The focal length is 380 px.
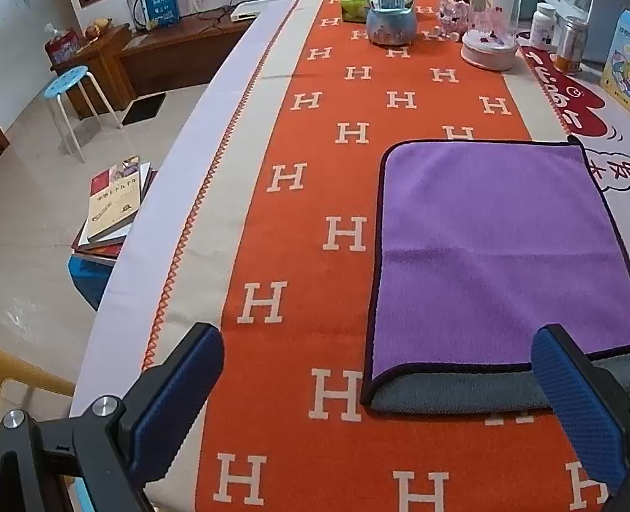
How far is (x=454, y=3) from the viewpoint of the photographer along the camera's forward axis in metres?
0.592

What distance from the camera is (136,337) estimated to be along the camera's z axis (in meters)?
0.375

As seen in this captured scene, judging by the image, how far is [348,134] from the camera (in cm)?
50.7

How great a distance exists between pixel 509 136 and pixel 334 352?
0.382 m

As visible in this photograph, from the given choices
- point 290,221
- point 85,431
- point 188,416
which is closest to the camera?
point 85,431

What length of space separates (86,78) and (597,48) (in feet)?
8.502

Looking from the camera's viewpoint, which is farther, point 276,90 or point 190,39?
point 190,39

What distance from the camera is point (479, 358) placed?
0.304 m

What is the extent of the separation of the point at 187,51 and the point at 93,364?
2.151 metres

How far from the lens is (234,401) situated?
324 millimetres

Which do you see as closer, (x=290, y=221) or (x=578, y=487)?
(x=578, y=487)

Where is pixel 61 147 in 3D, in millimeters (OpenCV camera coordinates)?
(-1797, -682, 2107)

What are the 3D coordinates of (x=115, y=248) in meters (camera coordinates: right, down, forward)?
(-0.435, -0.006, 0.739)

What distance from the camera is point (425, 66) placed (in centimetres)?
59.3

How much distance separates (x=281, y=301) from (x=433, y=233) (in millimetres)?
172

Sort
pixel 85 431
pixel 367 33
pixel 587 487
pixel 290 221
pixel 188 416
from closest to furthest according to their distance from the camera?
pixel 85 431 < pixel 188 416 < pixel 587 487 < pixel 290 221 < pixel 367 33

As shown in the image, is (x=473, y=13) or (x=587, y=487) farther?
(x=473, y=13)

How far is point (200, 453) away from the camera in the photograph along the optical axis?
29.9cm

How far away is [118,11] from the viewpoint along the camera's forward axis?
1986 mm

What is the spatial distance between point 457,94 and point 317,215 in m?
0.323

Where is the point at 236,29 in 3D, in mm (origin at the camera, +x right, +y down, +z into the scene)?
(-485, -1242, 1811)

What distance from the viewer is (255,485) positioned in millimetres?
278

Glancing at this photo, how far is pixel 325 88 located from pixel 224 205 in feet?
0.912
